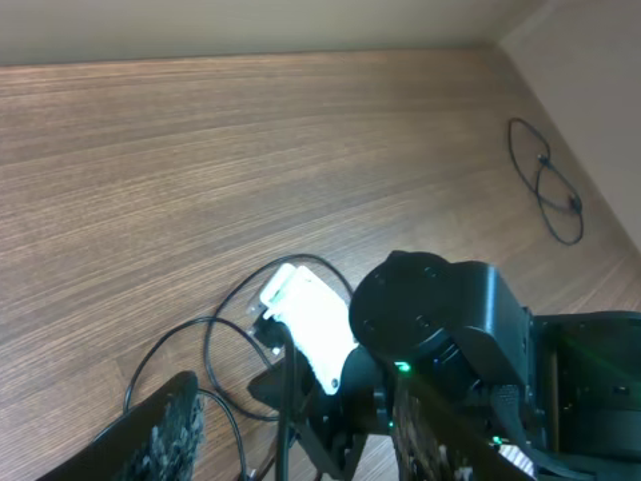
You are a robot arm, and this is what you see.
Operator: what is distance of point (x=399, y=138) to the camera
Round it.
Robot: 0.64 m
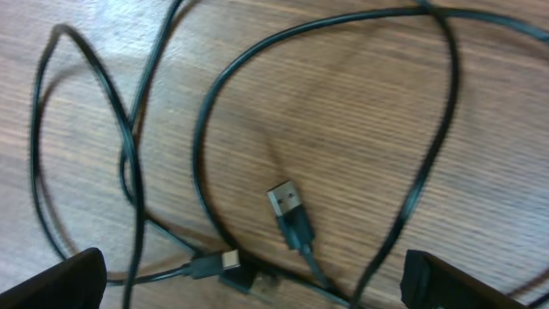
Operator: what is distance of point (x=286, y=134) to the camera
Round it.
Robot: 0.15 m
